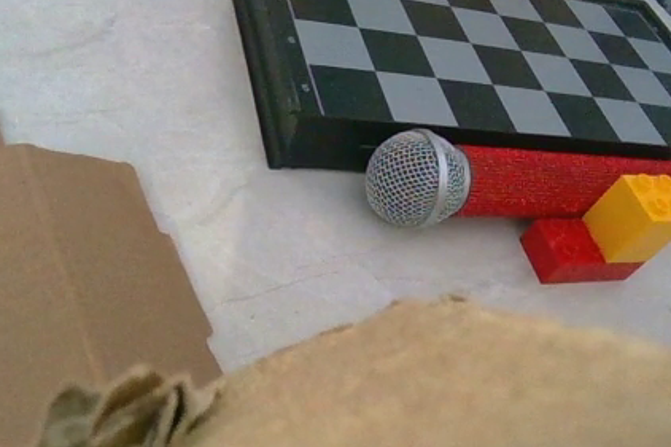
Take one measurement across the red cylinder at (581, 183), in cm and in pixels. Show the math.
Real size ≈ 3.5 cm
Opposite edges: (580, 215), (583, 155)
Size in the image = √((583 − 580)² + (215 − 155)²) = 60 px
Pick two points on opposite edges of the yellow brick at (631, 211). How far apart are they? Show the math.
Real size ≈ 4.3 cm
Opposite edges: (611, 187), (662, 246)
Size in the image = √((662 − 611)² + (246 − 187)²) = 78 px
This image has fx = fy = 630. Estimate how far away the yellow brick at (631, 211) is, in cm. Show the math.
Distance = focal length × real size ÷ size in the image = 630 × 4.3 ÷ 78 = 34.7 cm
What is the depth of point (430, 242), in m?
0.339
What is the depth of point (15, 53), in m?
0.331
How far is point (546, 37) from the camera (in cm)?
43.8
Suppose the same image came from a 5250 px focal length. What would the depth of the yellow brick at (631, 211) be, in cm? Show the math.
Distance = focal length × real size ÷ size in the image = 5250 × 4.3 ÷ 78 = 289.4 cm
